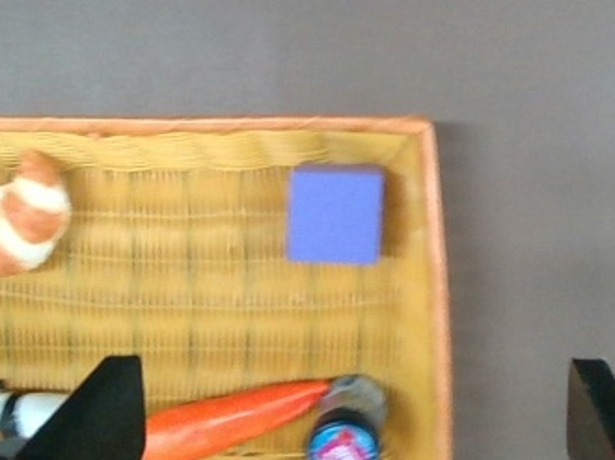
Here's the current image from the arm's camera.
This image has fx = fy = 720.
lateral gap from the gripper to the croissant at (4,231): Left 264 millimetres.
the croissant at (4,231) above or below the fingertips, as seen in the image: Above.
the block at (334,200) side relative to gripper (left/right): Left.
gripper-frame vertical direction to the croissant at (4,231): Down.
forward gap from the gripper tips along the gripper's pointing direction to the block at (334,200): 310 millimetres.
